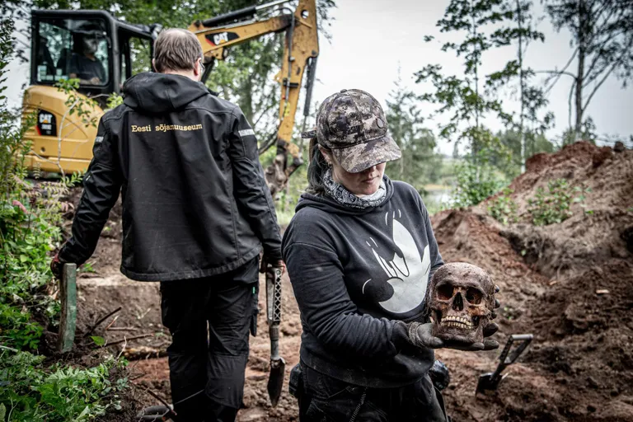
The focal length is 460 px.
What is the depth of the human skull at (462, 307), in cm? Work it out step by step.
Endpoints: (462, 262), (462, 342)
Physical span ≈ 26.1 cm
Span in pixels = 342 - 262 = 80 px
Depth = focal length · physical span / span in pixels = 460 · 26.1 / 80 = 150.1 cm
